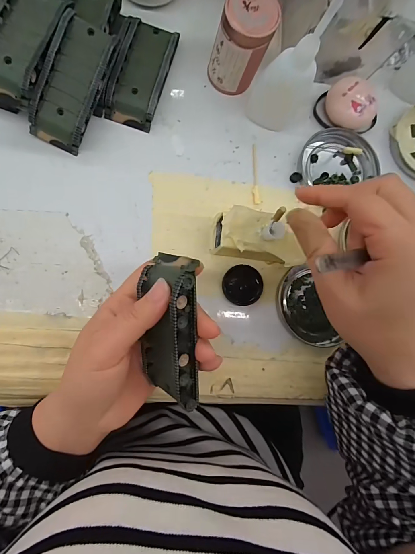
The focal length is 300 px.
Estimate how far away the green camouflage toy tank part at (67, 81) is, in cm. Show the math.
Edges: (91, 24), (48, 142)
True size ≈ 10.4 cm
Size in pixels = √((91 - 48)² + (142 - 24)²) = 126 px
Depth = focal length × true size / size in pixels = 300 × 10.4 / 126 = 24.8 cm
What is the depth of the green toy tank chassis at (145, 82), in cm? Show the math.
Edges: (153, 25), (120, 123)
True size ≈ 9.3 cm
Size in pixels = √((153 - 120)² + (123 - 25)²) = 103 px
Depth = focal length × true size / size in pixels = 300 × 9.3 / 103 = 27.1 cm
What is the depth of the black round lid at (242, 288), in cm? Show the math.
Edges: (242, 264), (242, 306)
True size ≈ 3.8 cm
Size in pixels = 306 - 264 = 42 px
Depth = focal length × true size / size in pixels = 300 × 3.8 / 42 = 27.1 cm
